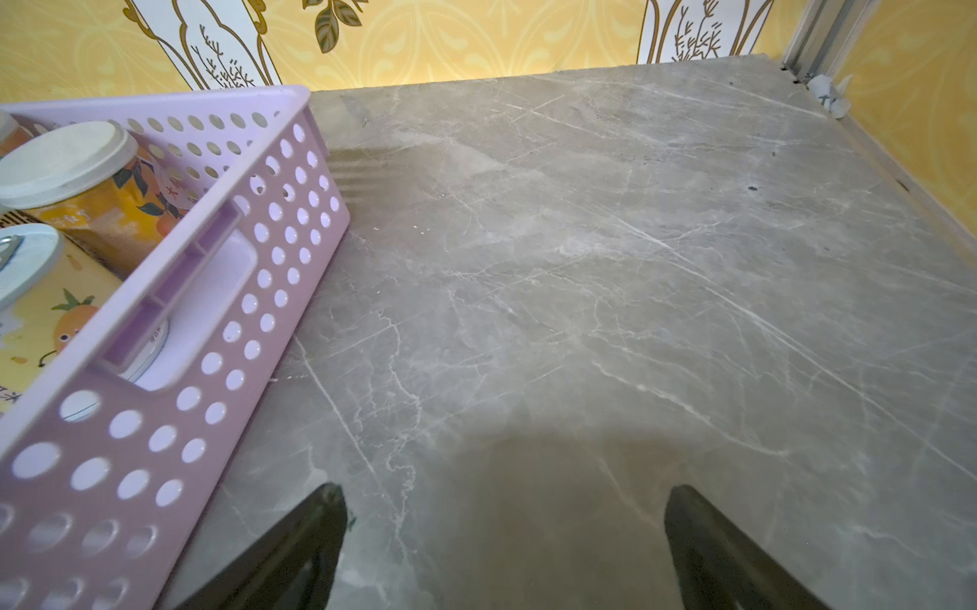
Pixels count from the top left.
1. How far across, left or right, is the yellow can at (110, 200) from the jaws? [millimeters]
224 millimeters to the left
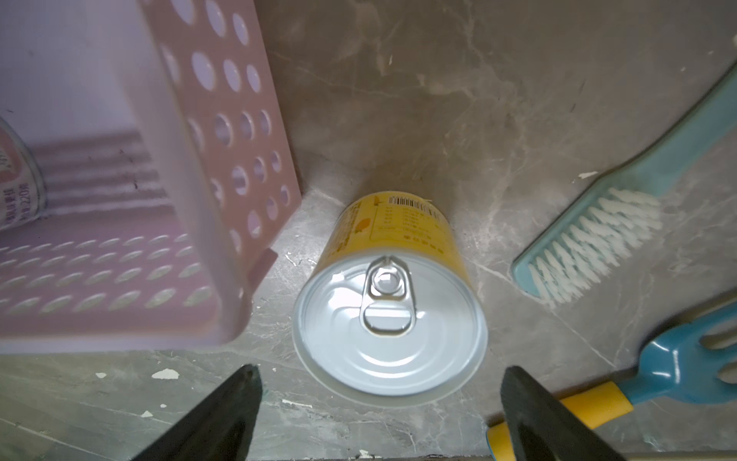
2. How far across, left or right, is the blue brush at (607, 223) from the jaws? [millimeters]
115 millimeters to the right
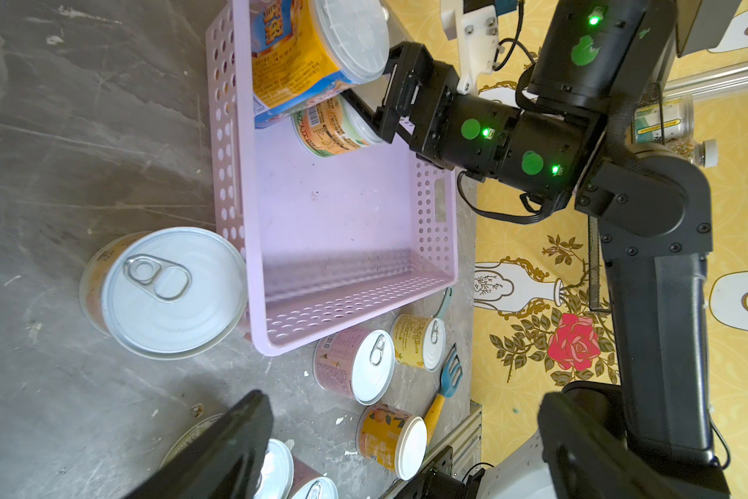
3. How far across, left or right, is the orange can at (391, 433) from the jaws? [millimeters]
11 millimeters to the left
